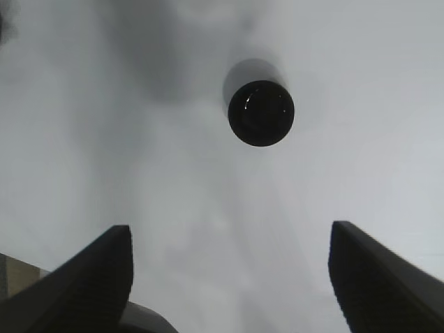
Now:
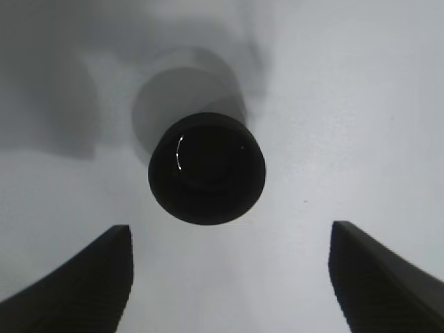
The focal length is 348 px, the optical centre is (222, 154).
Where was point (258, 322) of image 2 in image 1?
[300, 262]
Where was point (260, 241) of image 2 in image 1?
[300, 188]
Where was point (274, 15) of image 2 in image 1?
[305, 26]
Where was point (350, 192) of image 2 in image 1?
[367, 151]
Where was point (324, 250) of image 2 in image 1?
[351, 200]
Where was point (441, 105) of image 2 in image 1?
[432, 83]
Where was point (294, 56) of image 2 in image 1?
[319, 51]
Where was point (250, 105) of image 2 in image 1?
[291, 85]
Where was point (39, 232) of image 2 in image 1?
[156, 171]
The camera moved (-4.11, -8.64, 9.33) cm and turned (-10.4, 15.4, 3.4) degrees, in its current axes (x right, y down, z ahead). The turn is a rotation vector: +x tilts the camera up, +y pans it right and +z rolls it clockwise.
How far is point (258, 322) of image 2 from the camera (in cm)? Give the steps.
In image 1: (300, 262)
Lens distortion: small
With the camera's turn undone = (300, 262) rotated by (10.4, -15.4, -3.4) degrees = (208, 192)
Parallax in y = 192 - 322 = -130 px
Pixels from centre = 192 - 154 = 38 px
Depth = (focal length · move down - pixels from centre · move ahead) / parallax = (348 · (-8.64) - 38 · 9.33) / (-130) = (-3006.72 - 354.54) / (-130) = -3361.26 / (-130) = 25.9 cm
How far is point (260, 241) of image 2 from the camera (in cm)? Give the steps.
In image 1: (300, 188)
Lens distortion: small
With the camera's turn undone = (300, 188) rotated by (10.4, -15.4, -3.4) degrees = (205, 122)
Parallax in y = 122 - 241 = -119 px
Pixels from centre = 122 - 154 = -32 px
Depth = (focal length · move down - pixels from centre · move ahead) / parallax = (348 · (-8.64) - (-32) · 9.33) / (-119) = (-3006.72 - (-298.56)) / (-119) = -2708.16 / (-119) = 22.8 cm
